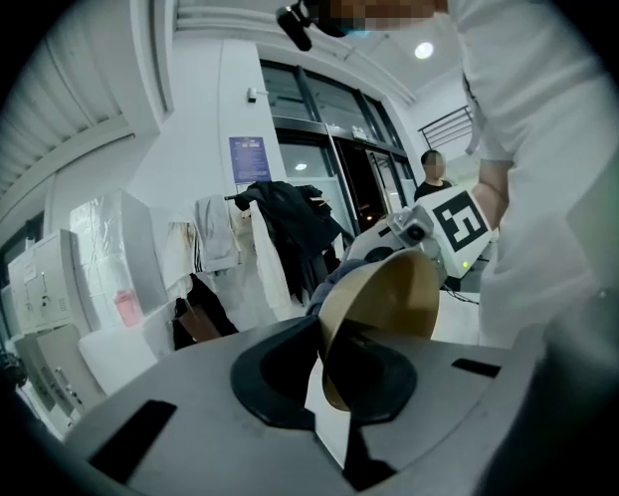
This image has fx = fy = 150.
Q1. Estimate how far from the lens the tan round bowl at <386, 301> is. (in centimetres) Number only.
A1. 12

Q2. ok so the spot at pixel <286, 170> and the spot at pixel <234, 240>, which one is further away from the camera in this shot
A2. spot at pixel <286, 170>

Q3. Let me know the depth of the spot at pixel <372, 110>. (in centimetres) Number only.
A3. 283

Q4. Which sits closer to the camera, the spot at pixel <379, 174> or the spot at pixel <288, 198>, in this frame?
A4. spot at pixel <288, 198>

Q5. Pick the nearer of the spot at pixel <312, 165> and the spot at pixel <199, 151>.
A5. spot at pixel <199, 151>

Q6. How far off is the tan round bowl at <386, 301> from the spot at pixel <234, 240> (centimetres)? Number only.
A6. 79

